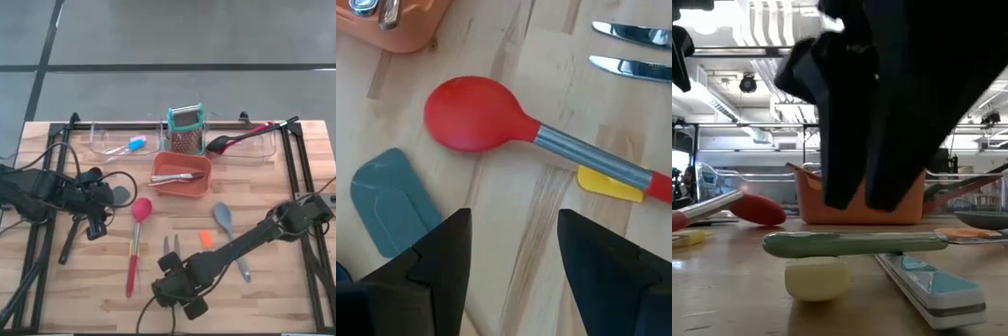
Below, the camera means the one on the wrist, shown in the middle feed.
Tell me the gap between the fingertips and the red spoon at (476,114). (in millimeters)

156 mm

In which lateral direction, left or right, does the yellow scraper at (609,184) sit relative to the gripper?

Right

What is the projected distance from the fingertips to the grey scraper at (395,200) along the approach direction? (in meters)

0.150 m

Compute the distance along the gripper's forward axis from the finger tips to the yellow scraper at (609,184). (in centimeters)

15.2 cm

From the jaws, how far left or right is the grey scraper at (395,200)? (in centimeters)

Left: 9.3 cm

